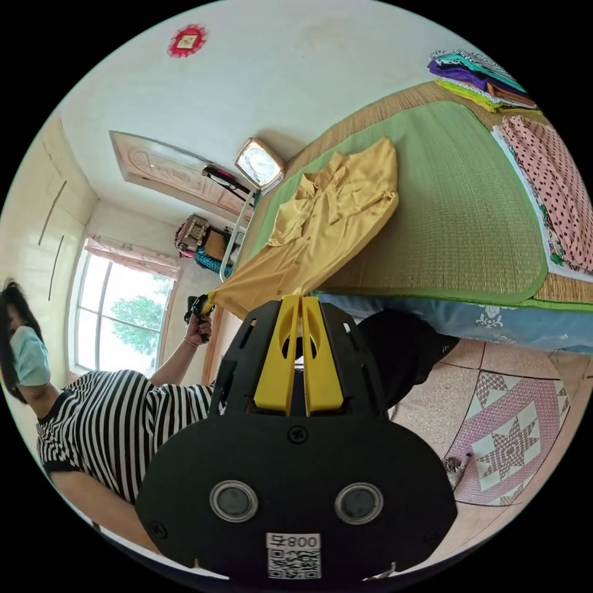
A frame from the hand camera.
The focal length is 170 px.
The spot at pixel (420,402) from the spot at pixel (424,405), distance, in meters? 0.02 m.
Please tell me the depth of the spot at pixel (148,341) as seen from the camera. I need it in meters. 2.29 m.
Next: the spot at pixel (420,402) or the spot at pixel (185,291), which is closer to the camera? The spot at pixel (420,402).
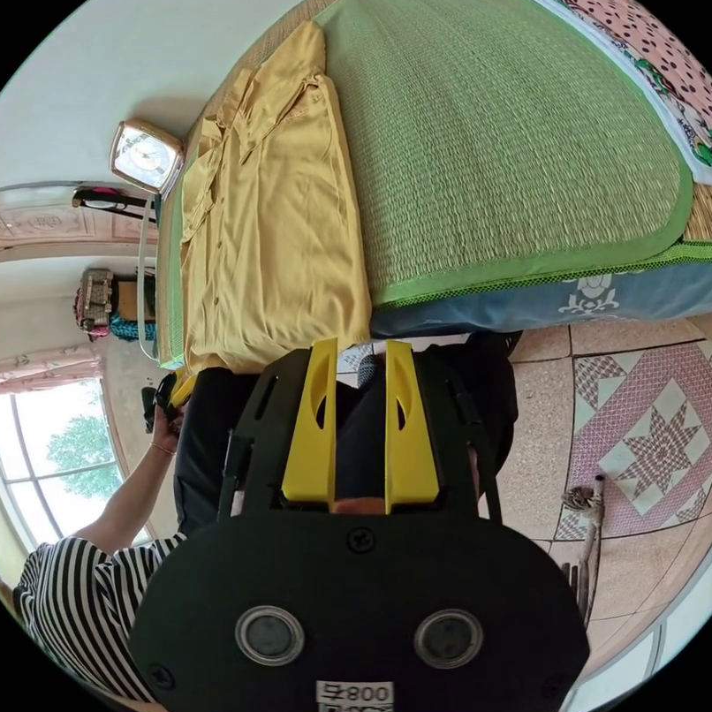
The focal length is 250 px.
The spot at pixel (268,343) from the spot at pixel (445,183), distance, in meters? 0.25 m.
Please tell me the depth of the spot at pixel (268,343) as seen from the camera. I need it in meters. 0.29 m.
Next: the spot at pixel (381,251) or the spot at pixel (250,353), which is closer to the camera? The spot at pixel (381,251).
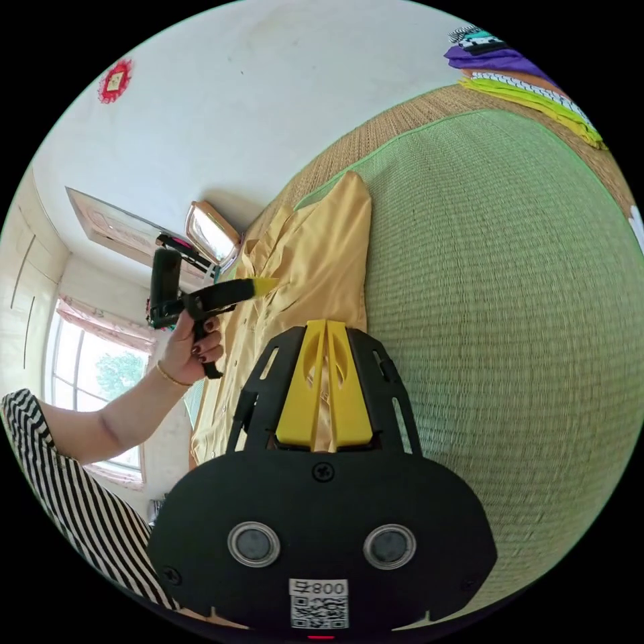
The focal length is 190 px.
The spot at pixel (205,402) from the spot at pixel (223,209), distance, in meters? 0.84 m.
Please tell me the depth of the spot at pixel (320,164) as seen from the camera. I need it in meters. 0.42 m.
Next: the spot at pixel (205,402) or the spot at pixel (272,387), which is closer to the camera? The spot at pixel (272,387).
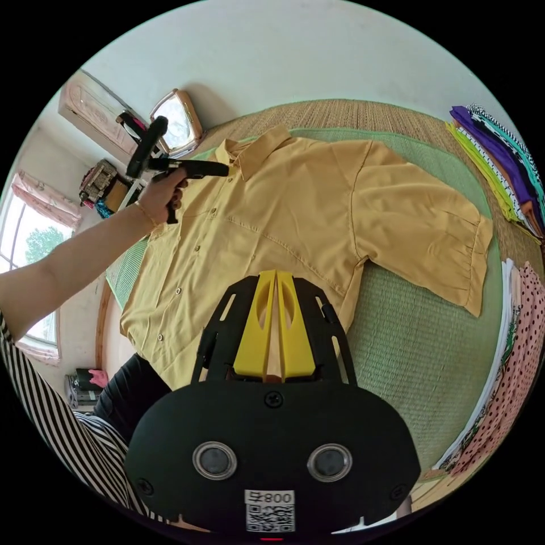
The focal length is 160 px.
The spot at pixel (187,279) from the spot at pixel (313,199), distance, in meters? 0.28 m.
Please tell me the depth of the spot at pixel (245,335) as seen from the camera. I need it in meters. 0.07 m.
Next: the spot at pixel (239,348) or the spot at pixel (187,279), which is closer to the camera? The spot at pixel (239,348).
